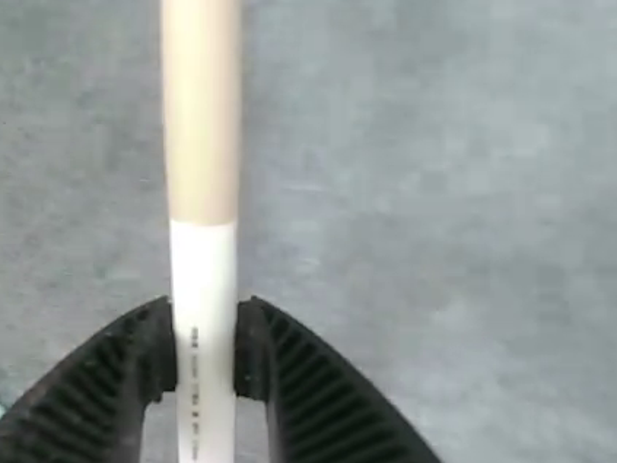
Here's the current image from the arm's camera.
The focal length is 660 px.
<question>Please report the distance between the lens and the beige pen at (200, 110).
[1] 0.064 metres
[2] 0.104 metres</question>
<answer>2</answer>
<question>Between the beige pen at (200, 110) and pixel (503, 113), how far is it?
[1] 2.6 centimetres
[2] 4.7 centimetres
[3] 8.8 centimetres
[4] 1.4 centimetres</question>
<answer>3</answer>
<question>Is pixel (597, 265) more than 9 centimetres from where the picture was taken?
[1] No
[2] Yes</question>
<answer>2</answer>
